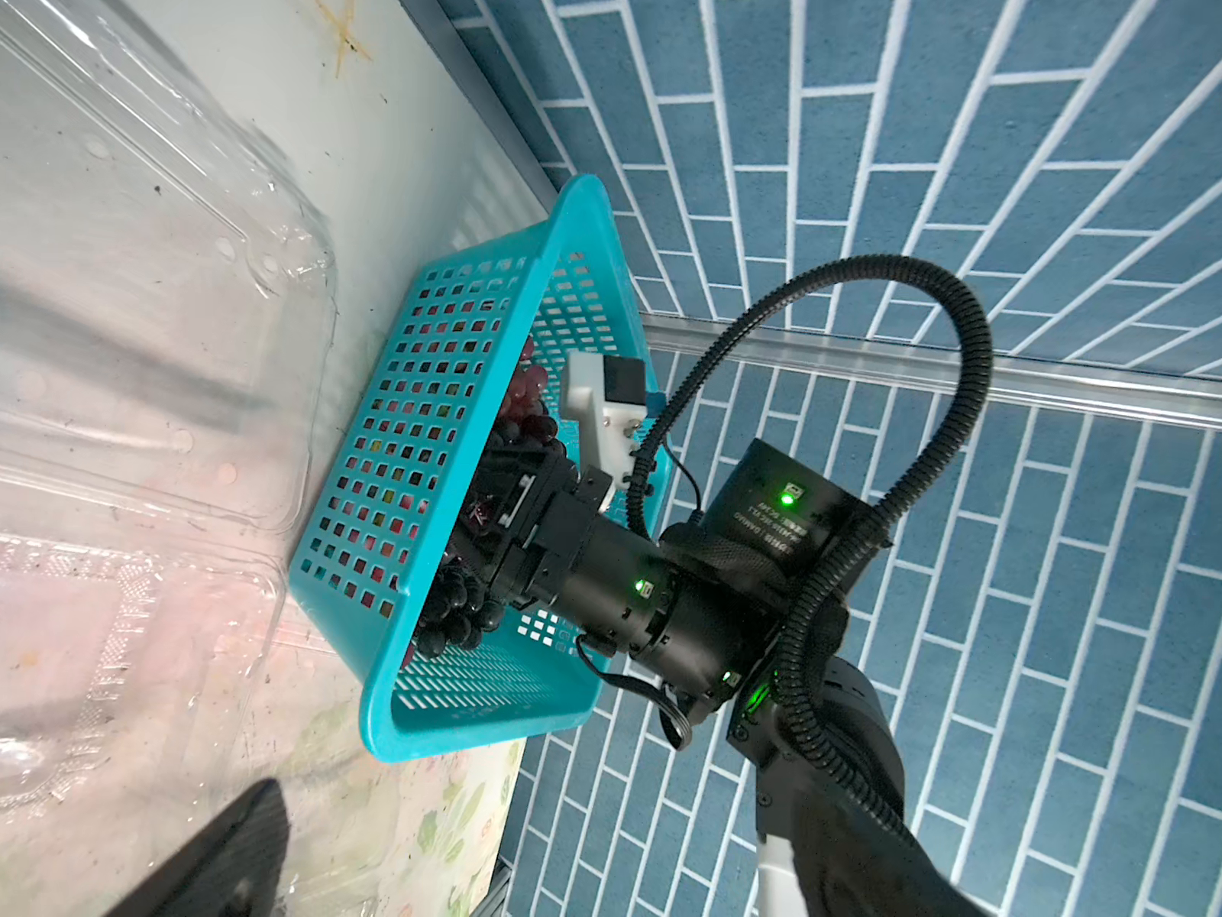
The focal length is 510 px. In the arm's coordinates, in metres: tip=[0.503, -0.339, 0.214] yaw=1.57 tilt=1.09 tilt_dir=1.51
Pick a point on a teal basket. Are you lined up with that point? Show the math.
Teal basket: pixel (541, 281)
Where the gripper would land if lowered vertically: (30, 511)
Error right in the picture ≈ 0.162 m
Error up in the picture ≈ 0.053 m
Picture right, in the arm's axes = (cos(yaw), sin(yaw)) = (cos(1.57), sin(1.57)) = (0.001, 1.000)
Picture up, in the arm's axes = (-sin(yaw), cos(yaw)) = (-1.000, 0.001)
Move = error right × picture right + error up × picture up = 0.162 × (0.001, 1.000) + 0.053 × (-1.000, 0.001) = (-0.053, 0.162) m
Target = tip + move = (0.503, -0.339) + (-0.053, 0.162) = (0.450, -0.177) m
Length of the move = √((-0.053)² + 0.162²) = 0.170 m
Lined up (within 0.02 m)? 0.170 ≥ 0.02, so no
